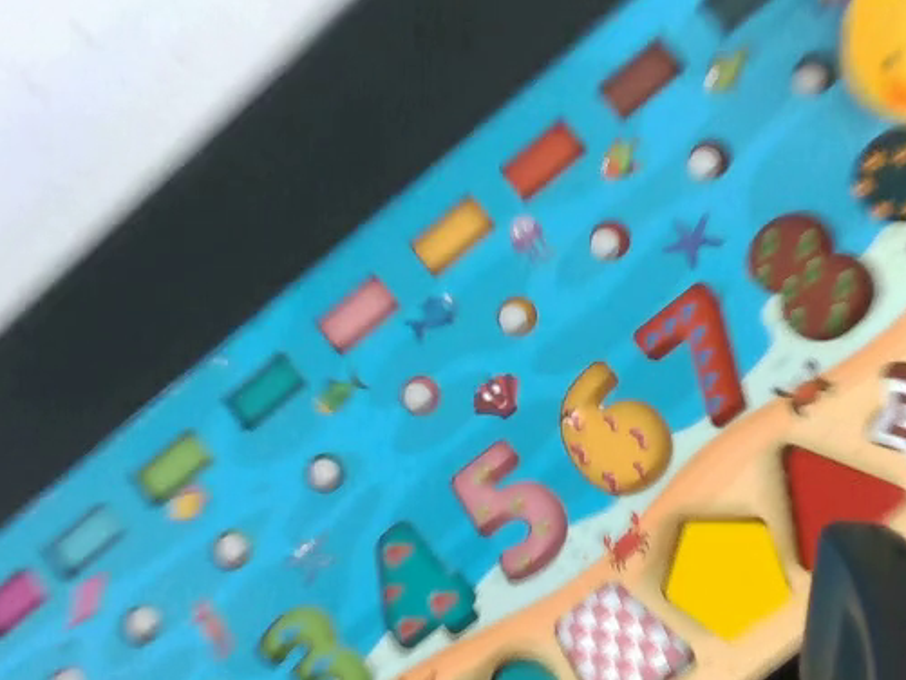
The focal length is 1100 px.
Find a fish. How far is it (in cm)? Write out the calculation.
Location: (440, 310)
Edge pixels: (408, 326), (454, 304)
Size in pixels = √((454 - 408)² + (326 - 304)²) = 51 px
Real size ≈ 1.6 cm
Depth = focal length × real size / size in pixels = 1100 × 1.6 / 51 = 34.5 cm
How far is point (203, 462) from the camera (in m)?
0.358
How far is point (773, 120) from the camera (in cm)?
34.0
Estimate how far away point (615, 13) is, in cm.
35.2
